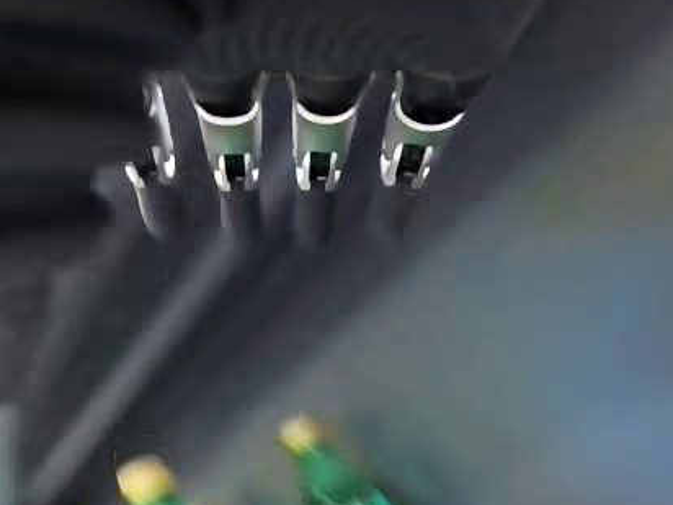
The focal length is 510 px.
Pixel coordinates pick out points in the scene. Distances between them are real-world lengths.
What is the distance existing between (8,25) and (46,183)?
1.7cm

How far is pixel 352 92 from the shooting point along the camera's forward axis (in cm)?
12.3

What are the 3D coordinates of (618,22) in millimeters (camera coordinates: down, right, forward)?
(-79, 98, 210)

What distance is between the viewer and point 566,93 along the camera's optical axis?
0.21m

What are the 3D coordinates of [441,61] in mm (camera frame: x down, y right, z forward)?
(-26, 14, 78)

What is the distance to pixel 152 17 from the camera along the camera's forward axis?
5.3 centimetres

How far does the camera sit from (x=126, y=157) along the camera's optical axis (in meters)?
0.06

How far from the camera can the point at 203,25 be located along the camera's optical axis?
5.9cm

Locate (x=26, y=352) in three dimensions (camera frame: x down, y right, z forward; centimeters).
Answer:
(1.7, -5.3, 8.2)

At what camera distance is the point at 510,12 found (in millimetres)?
73

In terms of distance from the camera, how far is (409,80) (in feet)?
0.36

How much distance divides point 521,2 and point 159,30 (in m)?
0.04

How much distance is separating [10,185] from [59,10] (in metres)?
0.02

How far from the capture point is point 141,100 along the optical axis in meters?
0.06

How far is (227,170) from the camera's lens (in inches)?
5.60

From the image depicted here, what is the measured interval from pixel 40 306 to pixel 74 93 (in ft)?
0.12
